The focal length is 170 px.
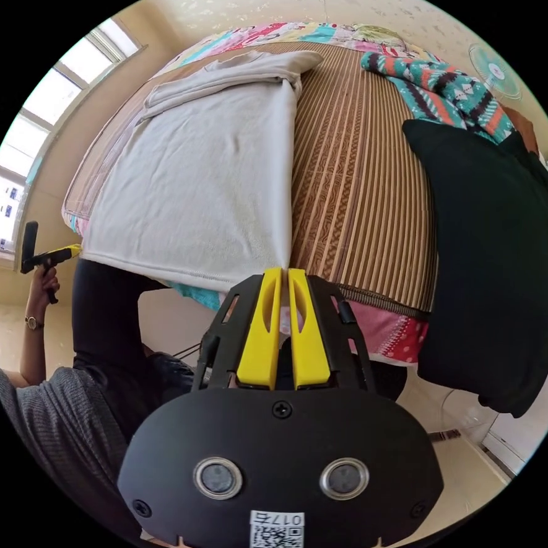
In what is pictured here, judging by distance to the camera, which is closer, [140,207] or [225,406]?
[225,406]

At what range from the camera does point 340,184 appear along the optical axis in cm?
22.7

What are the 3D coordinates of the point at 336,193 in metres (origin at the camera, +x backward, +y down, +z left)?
(-0.227, -0.118, -0.090)

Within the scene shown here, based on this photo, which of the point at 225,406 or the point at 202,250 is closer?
the point at 225,406

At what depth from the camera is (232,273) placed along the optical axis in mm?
235

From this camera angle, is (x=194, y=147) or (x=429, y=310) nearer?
(x=429, y=310)

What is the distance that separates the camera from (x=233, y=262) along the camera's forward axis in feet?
0.773

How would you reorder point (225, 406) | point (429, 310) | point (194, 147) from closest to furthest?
point (225, 406)
point (429, 310)
point (194, 147)

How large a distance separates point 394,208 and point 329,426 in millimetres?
276

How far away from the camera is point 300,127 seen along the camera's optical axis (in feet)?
0.848

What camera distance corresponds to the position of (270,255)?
22.5 cm

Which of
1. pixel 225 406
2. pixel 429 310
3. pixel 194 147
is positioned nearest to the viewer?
pixel 225 406

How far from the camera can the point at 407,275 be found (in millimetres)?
195

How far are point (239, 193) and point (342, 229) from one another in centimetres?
16.0

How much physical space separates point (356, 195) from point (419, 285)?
0.158m

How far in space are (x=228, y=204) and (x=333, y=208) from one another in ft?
0.510

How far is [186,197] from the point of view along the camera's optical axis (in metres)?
0.260

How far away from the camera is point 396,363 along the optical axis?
0.669 feet

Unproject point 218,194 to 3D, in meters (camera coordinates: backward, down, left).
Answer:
(-0.252, -0.125, 0.089)

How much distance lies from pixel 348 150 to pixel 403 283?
0.229 metres

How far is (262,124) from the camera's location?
25.6 centimetres

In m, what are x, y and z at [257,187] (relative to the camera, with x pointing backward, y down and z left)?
(-0.245, -0.132, 0.026)

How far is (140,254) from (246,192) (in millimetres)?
222
